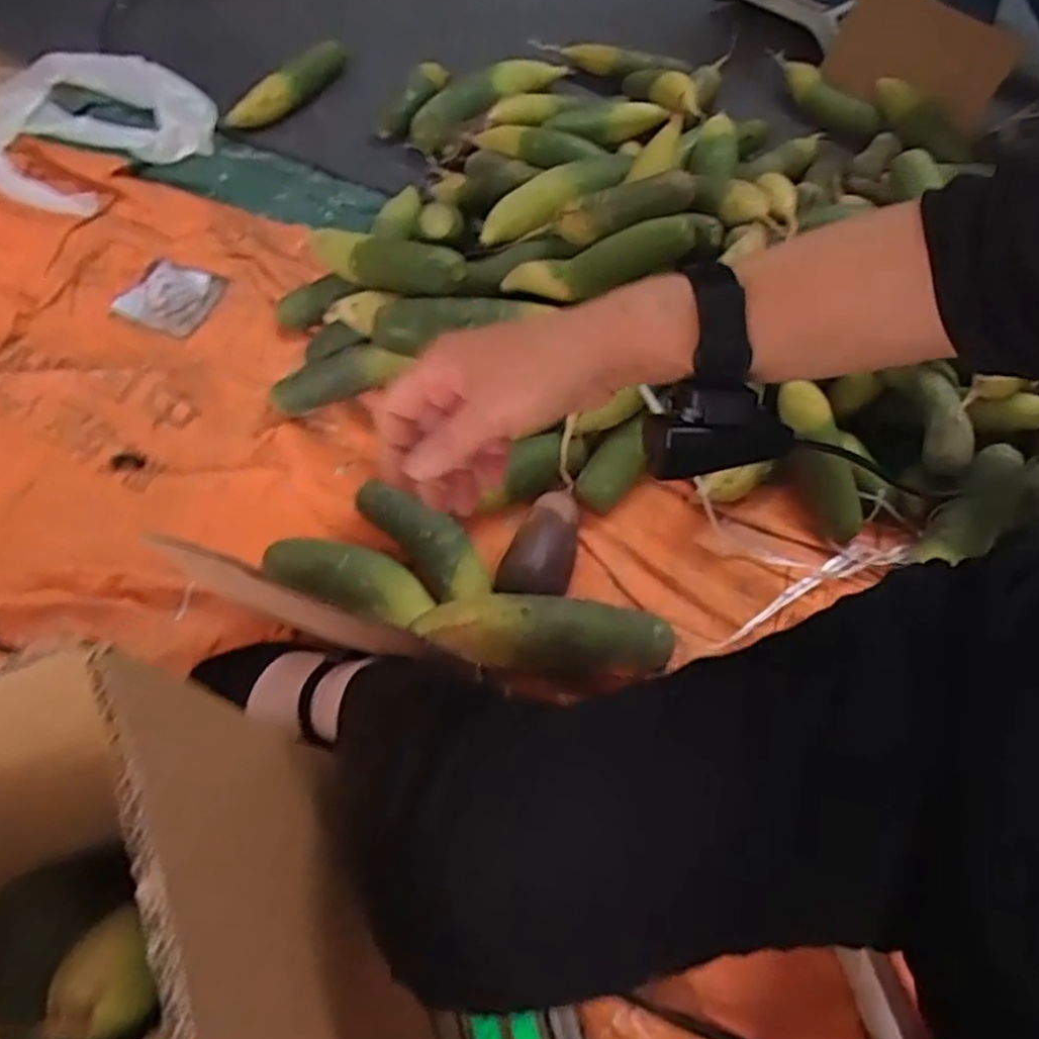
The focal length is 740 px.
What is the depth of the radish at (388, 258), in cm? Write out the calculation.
Opposite edges: (312, 249), (465, 275)
Actual size ≈ 17.8 cm
Size in pixels = √((465 - 312)² + (275 - 249)²) = 155 px
Distance = focal length · actual size / size in pixels = 740 · 17.8 / 155 = 85.0 cm
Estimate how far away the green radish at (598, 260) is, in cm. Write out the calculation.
Opposite edges: (505, 293), (717, 220)
Actual size ≈ 24.5 cm
Size in pixels = √((717 - 505)² + (293 - 220)²) = 224 px
Distance = focal length · actual size / size in pixels = 740 · 24.5 / 224 = 80.9 cm
